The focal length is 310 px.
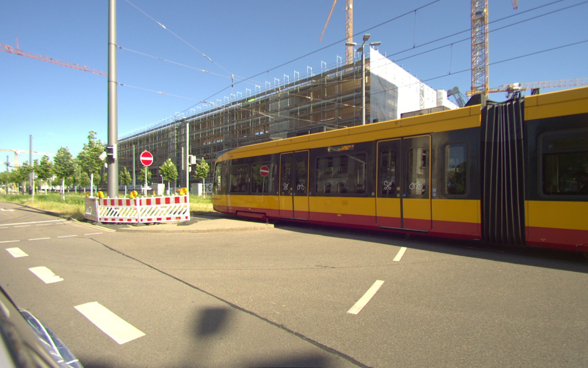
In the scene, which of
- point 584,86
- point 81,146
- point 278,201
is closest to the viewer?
point 584,86

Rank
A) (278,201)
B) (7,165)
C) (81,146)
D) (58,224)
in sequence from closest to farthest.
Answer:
(278,201) < (58,224) < (81,146) < (7,165)

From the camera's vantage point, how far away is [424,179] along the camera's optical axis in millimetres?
9224

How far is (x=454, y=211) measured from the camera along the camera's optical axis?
729 centimetres

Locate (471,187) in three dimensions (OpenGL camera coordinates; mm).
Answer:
(4080, -97, -6832)

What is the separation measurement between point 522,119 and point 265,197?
838 centimetres

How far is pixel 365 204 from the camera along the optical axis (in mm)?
8847

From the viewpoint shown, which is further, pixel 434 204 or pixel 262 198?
pixel 262 198

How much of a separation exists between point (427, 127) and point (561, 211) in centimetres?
315

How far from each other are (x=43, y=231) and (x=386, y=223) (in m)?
12.0

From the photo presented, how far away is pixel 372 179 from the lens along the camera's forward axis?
867 cm

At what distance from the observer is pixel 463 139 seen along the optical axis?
7170 millimetres

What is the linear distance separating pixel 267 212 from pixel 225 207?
9.84ft

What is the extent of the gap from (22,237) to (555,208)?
14116mm

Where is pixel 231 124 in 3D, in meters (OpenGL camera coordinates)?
(-13.23, 12.81, -69.53)

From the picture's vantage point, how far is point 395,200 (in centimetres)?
817

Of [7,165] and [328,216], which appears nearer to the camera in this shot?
[328,216]

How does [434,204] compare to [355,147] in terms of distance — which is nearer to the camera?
[434,204]

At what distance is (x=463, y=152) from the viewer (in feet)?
23.4

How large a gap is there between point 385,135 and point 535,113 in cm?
326

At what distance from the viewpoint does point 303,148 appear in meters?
10.7

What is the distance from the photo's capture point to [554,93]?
590 cm

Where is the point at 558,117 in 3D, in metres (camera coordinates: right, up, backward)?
(5.19, 1.22, -5.89)
